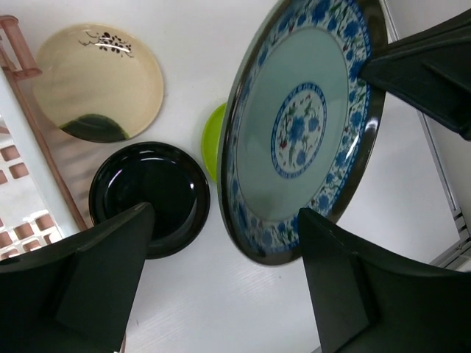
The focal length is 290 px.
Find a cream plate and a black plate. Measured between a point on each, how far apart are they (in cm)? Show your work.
Cream plate: at (98, 88), depth: about 37.0 cm
Black plate: at (156, 173), depth: about 37.9 cm
Difference in the image plane: about 13.1 cm
Depth difference = 37.9 - 37.0 = 0.9 cm
Total distance = sqrt(difference in the image plane^2 + depth difference^2) = sqrt(13.1^2 + 0.9^2) = 13.1 cm
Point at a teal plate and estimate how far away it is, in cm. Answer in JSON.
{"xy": [302, 119], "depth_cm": 16.3}
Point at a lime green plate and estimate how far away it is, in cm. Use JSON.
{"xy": [210, 141], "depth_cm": 40.8}
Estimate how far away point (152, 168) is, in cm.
37.7
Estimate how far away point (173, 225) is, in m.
0.383
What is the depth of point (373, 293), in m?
0.066
